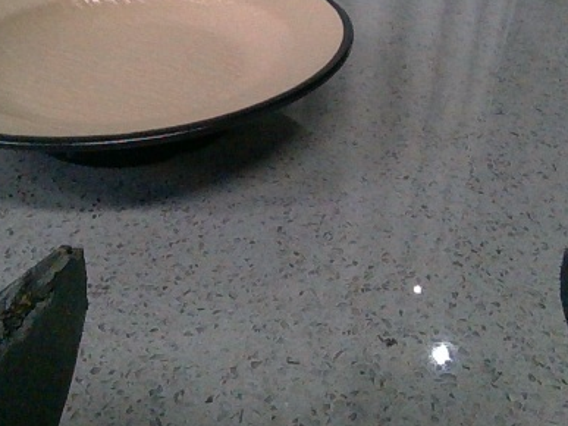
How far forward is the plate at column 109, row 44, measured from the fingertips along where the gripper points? 24.1 centimeters
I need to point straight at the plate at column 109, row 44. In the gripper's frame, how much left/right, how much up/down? 9.7 centimeters left / 5.5 centimeters down
